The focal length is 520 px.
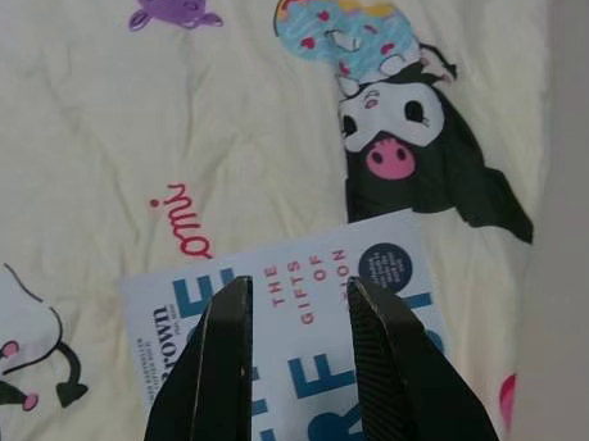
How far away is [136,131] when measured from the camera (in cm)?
41.1

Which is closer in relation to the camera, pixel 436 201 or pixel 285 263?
pixel 285 263

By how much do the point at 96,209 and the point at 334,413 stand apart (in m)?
0.217

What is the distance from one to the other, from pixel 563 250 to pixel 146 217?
32.7 centimetres

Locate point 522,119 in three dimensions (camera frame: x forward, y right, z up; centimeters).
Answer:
(46.6, 19.5, 8.6)

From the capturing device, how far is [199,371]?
79mm

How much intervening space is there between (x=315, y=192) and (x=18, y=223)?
21.6 cm

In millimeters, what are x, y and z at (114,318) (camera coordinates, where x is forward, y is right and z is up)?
(342, -120, -66)

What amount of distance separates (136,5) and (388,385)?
473mm

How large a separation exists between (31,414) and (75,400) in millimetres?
26

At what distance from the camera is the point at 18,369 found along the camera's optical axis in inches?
12.39

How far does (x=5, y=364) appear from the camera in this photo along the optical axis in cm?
31.2

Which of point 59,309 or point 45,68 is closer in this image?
point 59,309

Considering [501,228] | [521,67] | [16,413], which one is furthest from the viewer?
[521,67]

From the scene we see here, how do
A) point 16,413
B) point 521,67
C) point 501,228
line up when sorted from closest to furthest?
point 16,413
point 501,228
point 521,67

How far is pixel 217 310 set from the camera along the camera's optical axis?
92mm

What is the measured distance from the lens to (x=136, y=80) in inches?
17.07

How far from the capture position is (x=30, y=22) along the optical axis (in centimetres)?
43.7

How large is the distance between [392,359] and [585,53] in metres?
0.574

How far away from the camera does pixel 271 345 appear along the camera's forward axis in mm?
322

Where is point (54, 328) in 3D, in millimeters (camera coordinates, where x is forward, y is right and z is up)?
(330, -157, -71)

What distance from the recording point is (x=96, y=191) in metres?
0.381

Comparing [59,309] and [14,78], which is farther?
[14,78]
